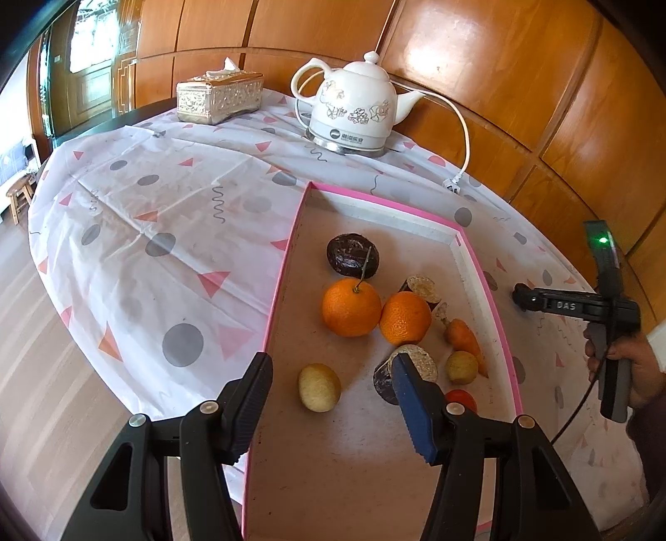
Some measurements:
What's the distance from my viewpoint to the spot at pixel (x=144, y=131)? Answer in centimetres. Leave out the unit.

32.5

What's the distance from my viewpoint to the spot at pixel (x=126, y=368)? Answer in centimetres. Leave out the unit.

13.9

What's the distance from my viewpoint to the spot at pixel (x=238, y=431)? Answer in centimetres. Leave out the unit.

6.7

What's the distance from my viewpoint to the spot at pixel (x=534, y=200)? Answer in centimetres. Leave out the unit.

40.6

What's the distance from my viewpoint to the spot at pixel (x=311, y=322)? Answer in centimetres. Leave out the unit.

18.1

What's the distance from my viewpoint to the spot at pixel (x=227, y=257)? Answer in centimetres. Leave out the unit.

20.1

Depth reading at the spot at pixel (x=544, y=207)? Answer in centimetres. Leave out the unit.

39.8

